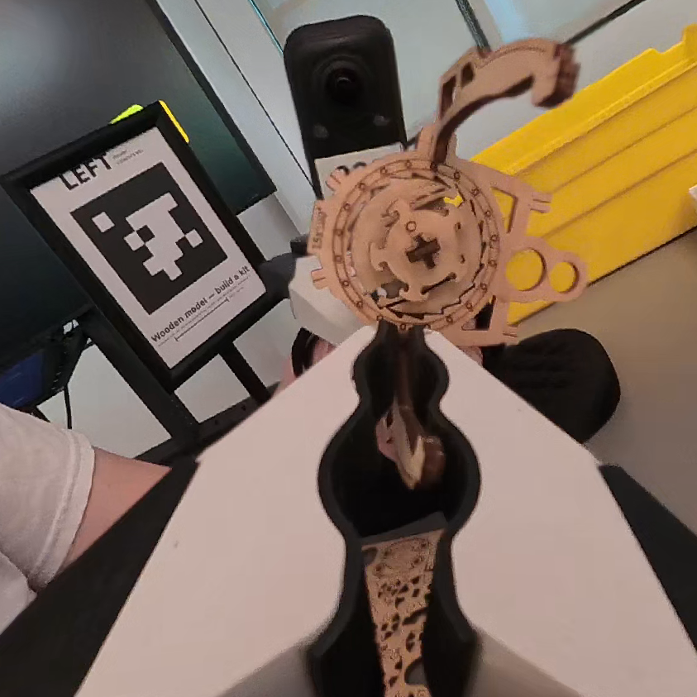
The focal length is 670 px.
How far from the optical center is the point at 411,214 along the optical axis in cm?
15.0

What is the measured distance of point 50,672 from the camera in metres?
0.07

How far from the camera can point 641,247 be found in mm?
472

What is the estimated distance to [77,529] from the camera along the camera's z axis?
439 millimetres

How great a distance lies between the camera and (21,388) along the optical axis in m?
1.69

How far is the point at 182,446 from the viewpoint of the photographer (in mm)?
1733
